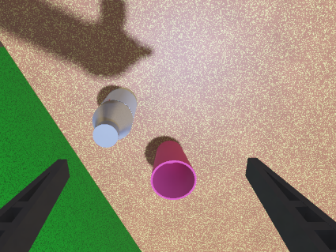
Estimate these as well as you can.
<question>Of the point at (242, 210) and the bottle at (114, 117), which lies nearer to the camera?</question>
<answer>The bottle at (114, 117)</answer>
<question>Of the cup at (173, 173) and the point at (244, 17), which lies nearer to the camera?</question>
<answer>The point at (244, 17)</answer>
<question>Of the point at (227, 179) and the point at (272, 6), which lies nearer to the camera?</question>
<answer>The point at (272, 6)</answer>
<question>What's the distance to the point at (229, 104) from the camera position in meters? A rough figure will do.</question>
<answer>0.42 metres</answer>
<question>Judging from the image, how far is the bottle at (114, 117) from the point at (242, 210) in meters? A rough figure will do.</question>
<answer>0.37 metres</answer>
